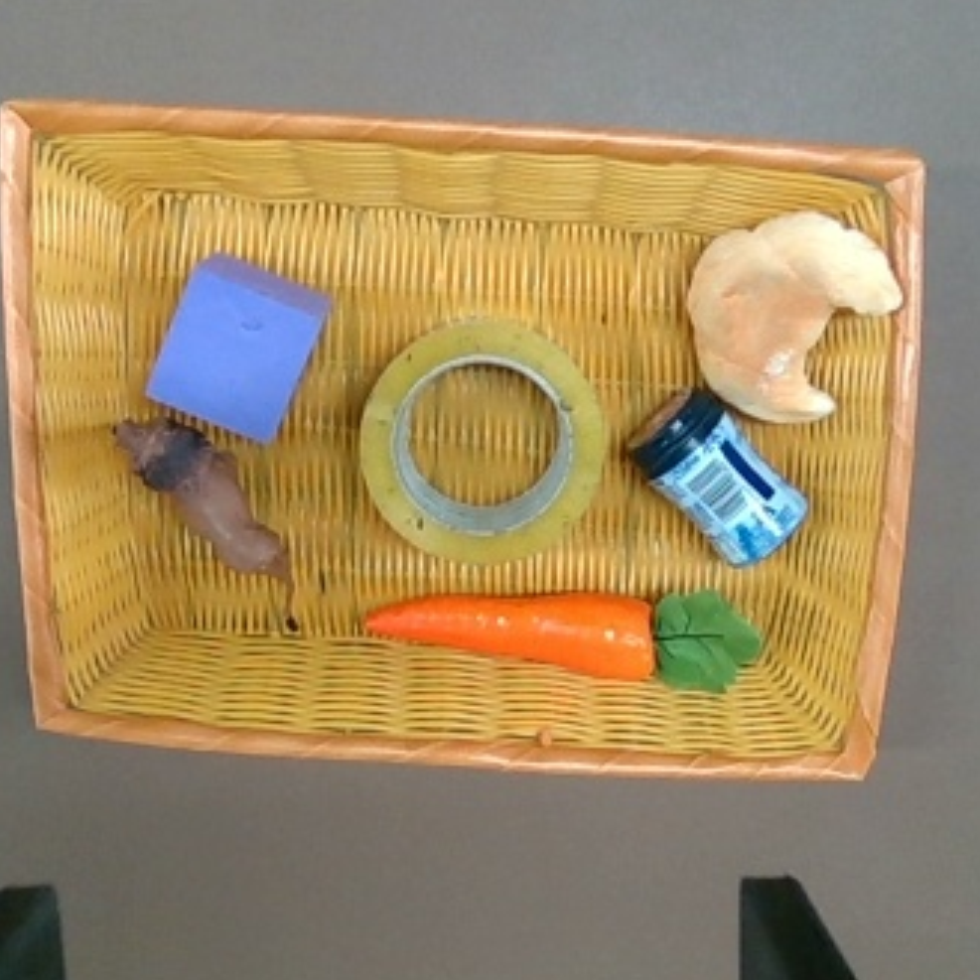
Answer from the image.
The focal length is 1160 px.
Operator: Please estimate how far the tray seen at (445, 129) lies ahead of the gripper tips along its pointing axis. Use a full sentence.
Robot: The forward offset of the tray seen at (445, 129) from the gripper's fingertips along the gripper's pointing direction is 34 centimeters.
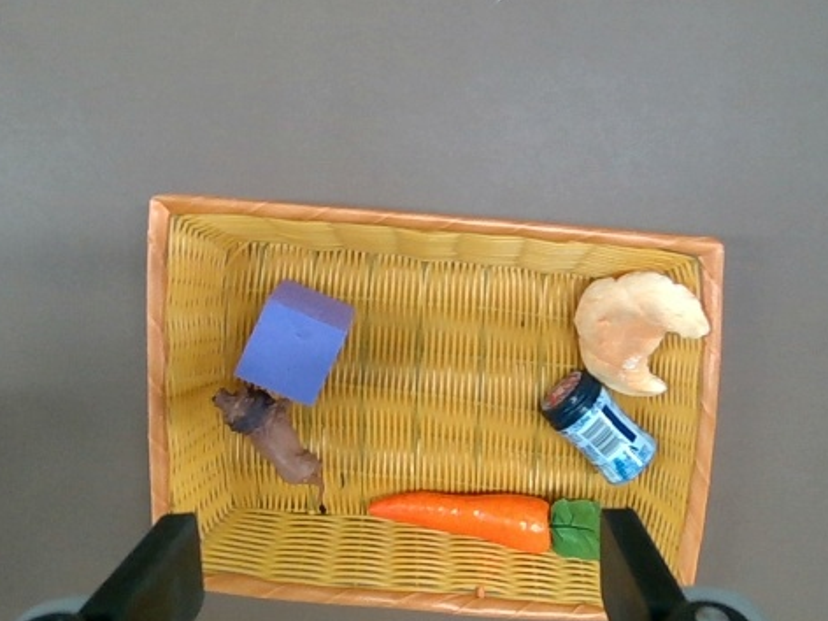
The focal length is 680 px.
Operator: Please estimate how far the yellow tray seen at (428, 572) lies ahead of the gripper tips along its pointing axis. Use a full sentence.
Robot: The forward offset of the yellow tray seen at (428, 572) from the gripper's fingertips along the gripper's pointing direction is 32 centimeters.
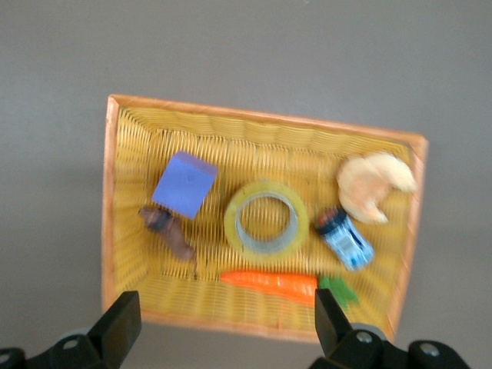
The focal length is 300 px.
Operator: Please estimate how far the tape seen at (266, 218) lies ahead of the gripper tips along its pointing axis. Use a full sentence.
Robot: The forward offset of the tape seen at (266, 218) from the gripper's fingertips along the gripper's pointing direction is 28 centimeters.
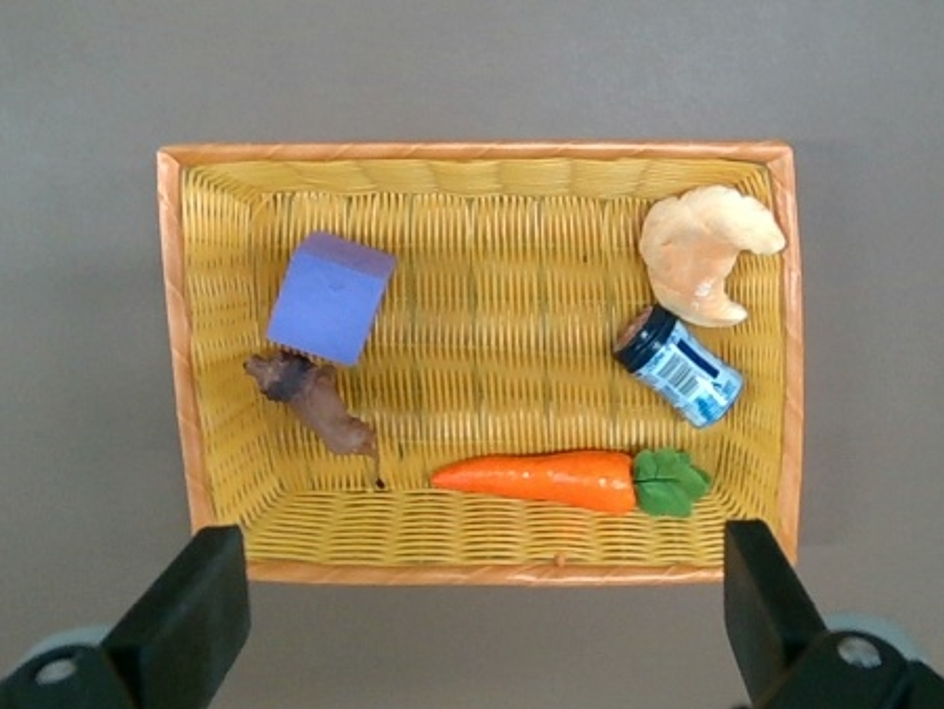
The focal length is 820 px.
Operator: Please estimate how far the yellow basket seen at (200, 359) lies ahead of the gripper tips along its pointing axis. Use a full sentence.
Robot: The forward offset of the yellow basket seen at (200, 359) from the gripper's fingertips along the gripper's pointing direction is 35 centimeters.
